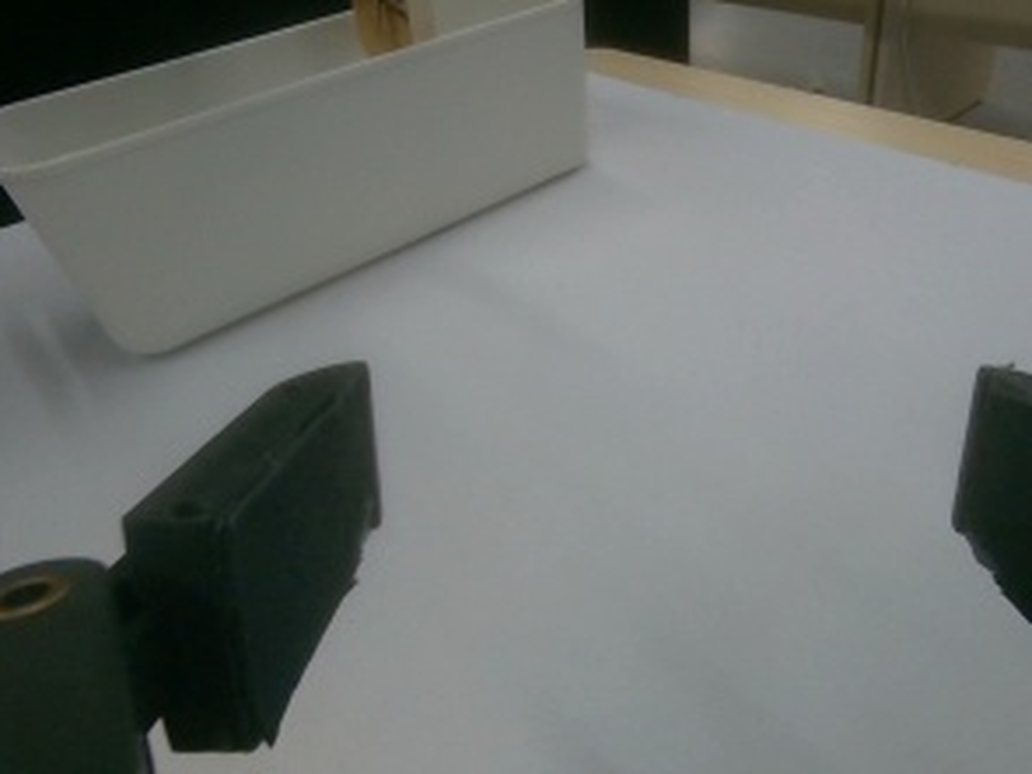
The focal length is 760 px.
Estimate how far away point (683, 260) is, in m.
0.353
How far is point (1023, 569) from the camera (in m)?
0.086
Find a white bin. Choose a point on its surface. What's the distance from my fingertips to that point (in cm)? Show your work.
Where the fingertips would meet: at (657, 398), depth ≈ 11.2 cm
White bin: at (292, 159), depth ≈ 32.4 cm
Ahead = object depth - fingertip depth = 32.4 - 11.2 = 21.2 cm
Right of the fingertips ≈ -13.9 cm
Down from the fingertips ≈ -8.9 cm
Straight-line distance = √(ahead² + right² + down²) = √(21.2² + (-13.9)² + (-8.9)²) = 26.9 cm
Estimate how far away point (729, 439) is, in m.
0.261
